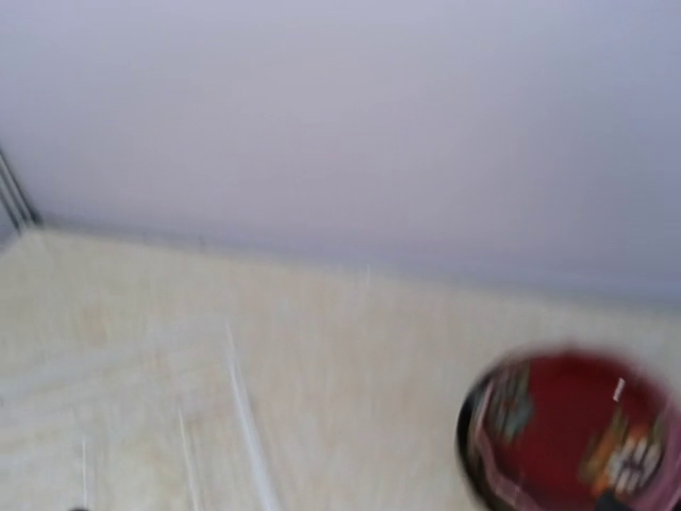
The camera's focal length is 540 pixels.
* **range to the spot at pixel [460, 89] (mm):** 562
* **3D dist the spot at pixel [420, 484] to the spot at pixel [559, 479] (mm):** 133
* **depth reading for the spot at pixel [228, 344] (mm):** 655
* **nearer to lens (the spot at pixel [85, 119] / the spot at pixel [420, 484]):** spot at pixel [420, 484]
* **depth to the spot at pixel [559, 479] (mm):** 415
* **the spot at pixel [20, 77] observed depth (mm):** 732
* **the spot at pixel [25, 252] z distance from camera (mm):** 863
